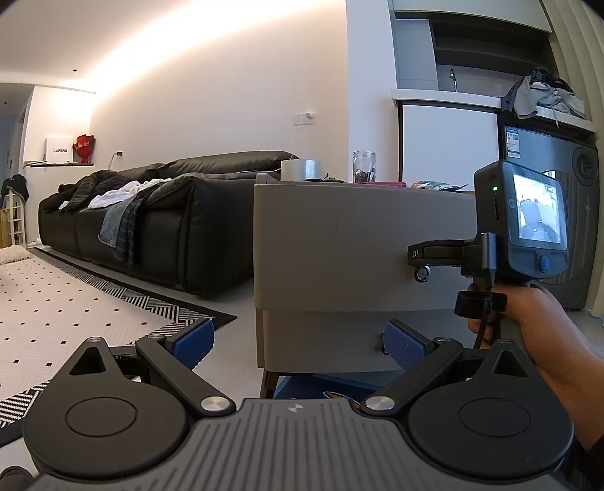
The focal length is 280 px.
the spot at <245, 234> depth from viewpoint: 1.18 metres.
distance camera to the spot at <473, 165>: 1.04 metres.
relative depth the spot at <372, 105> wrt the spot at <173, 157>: -1.21 metres.
